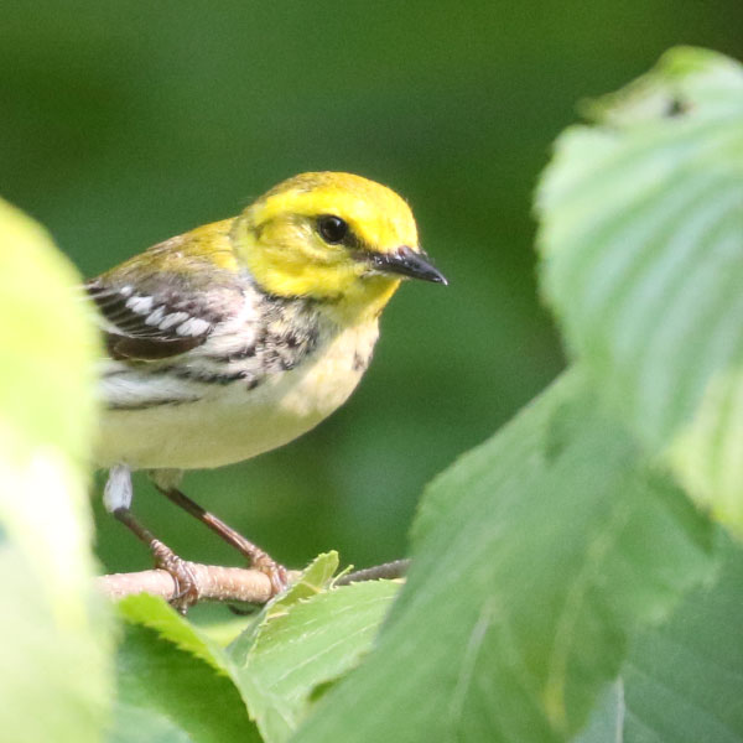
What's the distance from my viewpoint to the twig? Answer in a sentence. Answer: The camera sees the twig at a depth of 29 cm.
